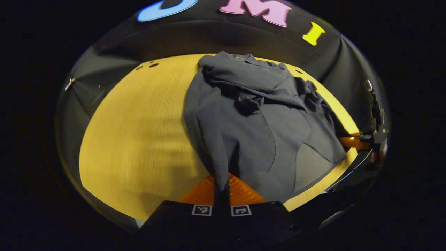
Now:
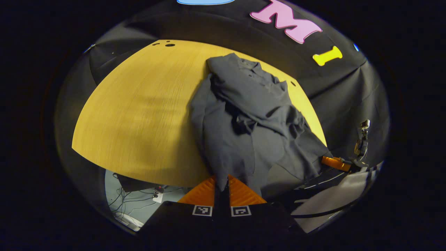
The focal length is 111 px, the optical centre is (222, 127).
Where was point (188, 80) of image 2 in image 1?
[179, 90]
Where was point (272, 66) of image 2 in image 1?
[269, 59]
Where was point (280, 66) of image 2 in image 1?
[277, 58]
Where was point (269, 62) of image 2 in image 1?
[265, 57]
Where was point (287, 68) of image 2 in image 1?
[285, 57]
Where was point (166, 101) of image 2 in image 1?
[155, 120]
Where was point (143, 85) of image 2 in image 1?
[131, 107]
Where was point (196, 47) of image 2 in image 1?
[182, 60]
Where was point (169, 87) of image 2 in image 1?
[158, 103]
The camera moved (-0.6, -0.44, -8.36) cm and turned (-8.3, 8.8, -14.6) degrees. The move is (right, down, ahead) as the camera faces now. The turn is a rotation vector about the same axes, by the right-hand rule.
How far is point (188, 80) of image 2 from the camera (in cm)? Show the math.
Same point in image 1: (179, 90)
Lens distortion: too large to triangulate
Depth ≈ 30.4 cm
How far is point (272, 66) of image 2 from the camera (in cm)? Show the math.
Same point in image 1: (269, 59)
Lens distortion: too large to triangulate
Depth ≈ 61.7 cm
